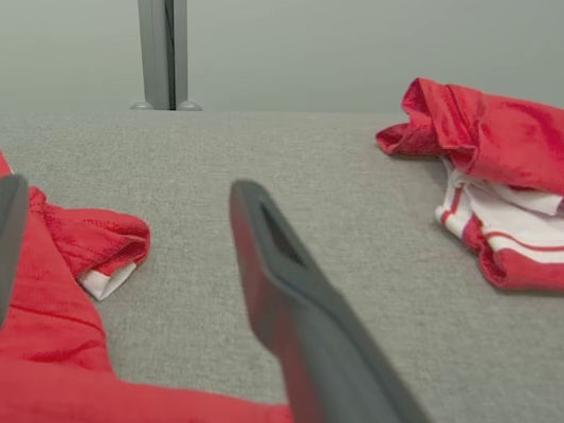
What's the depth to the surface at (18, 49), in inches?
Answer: 26.7 inches
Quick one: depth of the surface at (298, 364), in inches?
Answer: 3.1 inches
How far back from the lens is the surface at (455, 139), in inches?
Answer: 14.1 inches
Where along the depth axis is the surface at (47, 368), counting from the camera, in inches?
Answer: 6.5 inches
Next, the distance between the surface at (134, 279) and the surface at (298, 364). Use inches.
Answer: 7.6 inches
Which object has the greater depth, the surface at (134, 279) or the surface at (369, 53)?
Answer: the surface at (369, 53)
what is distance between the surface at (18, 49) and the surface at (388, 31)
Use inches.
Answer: 20.1 inches
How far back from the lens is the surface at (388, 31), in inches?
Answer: 27.8 inches
